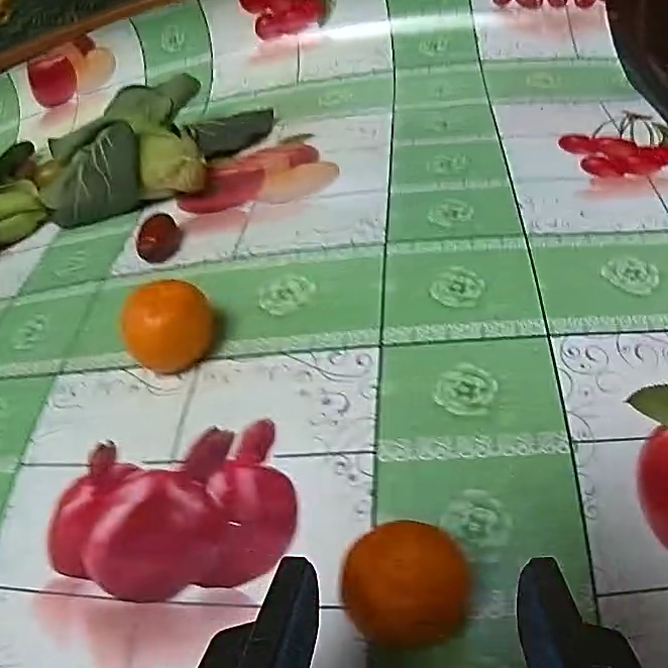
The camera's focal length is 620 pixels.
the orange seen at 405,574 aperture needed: 0.03 m.
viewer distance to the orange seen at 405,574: 0.14 m.
